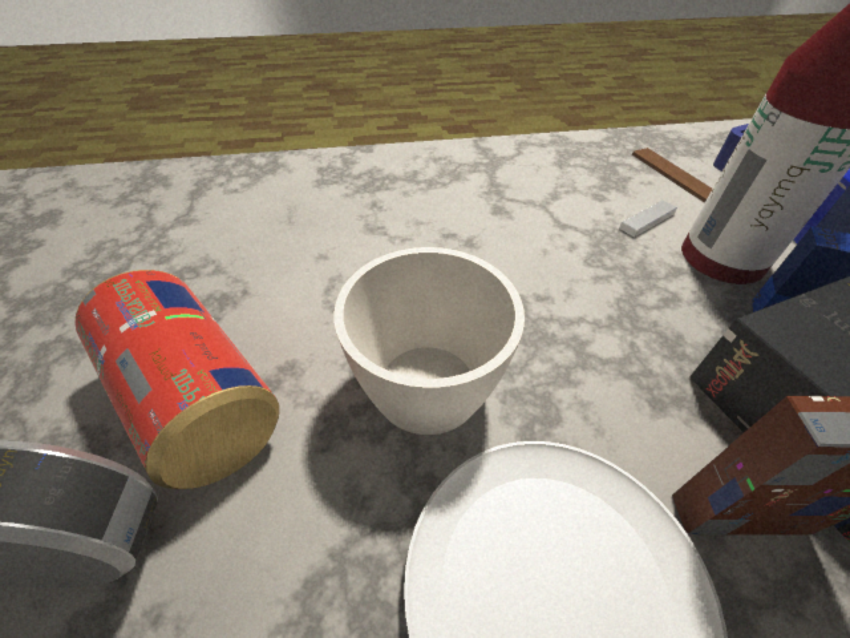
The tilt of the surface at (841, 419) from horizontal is 0°.
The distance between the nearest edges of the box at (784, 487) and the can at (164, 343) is 0.216 m.
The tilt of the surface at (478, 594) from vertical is 90°.
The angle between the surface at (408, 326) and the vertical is 15°.
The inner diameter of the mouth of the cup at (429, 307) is 0.089 m.
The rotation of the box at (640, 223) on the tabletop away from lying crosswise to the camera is 36°.
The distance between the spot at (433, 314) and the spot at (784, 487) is 0.191 m.
